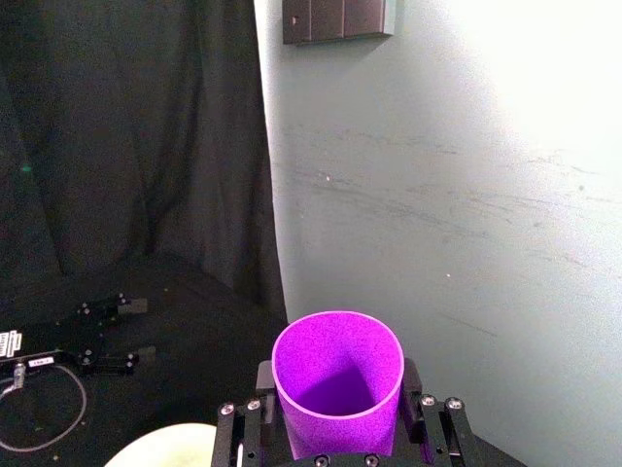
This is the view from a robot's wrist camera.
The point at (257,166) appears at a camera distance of 92.2 centimetres.
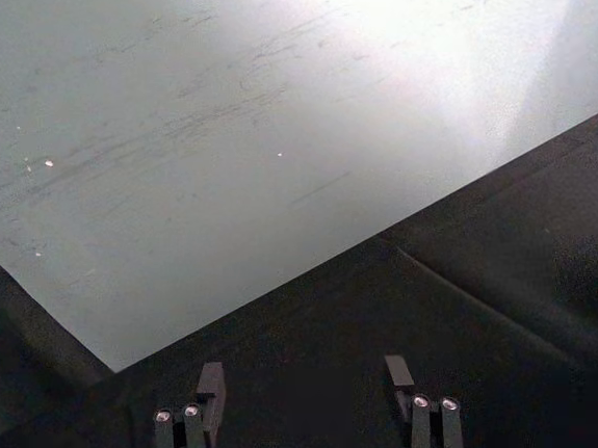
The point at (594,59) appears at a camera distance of 86.7 centimetres.
